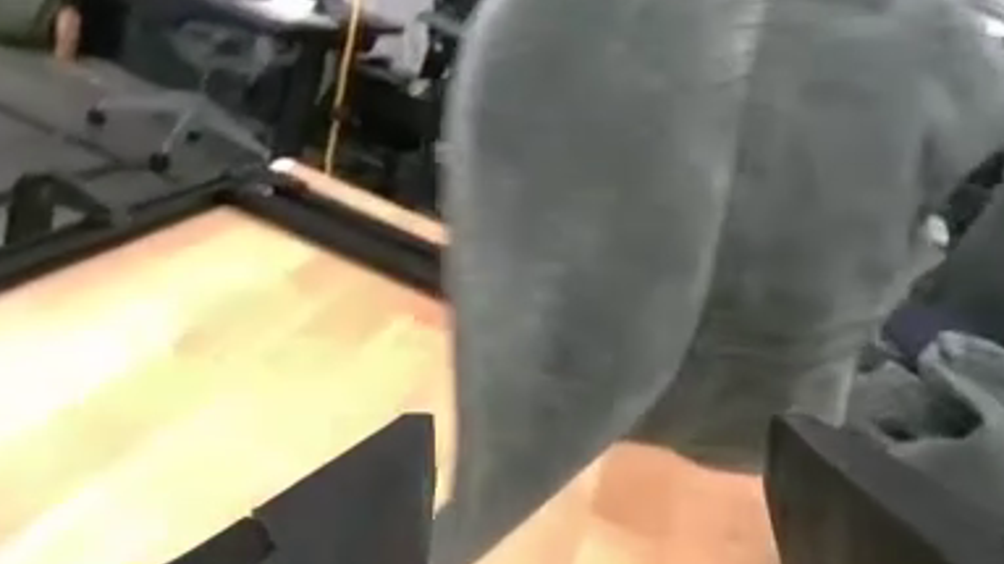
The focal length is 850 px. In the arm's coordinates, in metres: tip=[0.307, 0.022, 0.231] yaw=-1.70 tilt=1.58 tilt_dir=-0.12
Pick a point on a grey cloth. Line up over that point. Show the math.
Grey cloth: at (960, 418)
Spot straight below the gripper: below the picture
Gap right in the picture ≈ 0.253 m
Gap up in the picture ≈ 0.287 m
Picture right, in the arm's axes = (cos(yaw), sin(yaw)) = (cos(-1.70), sin(-1.70)) = (-0.129, -0.992)
Picture up, in the arm's axes = (-sin(yaw), cos(yaw)) = (0.992, -0.129)
Move = gap right × picture right + gap up × picture up = 0.253 × (-0.129, -0.992) + 0.287 × (0.992, -0.129) = (0.252, -0.288) m
New position = tip + move = (0.307, 0.022) + (0.252, -0.288) = (0.559, -0.266) m
Distance to move = √(0.252² + (-0.288)²) = 0.383 m
Lined up before the move (within 0.02 m)? 0.383 ≥ 0.02, so no
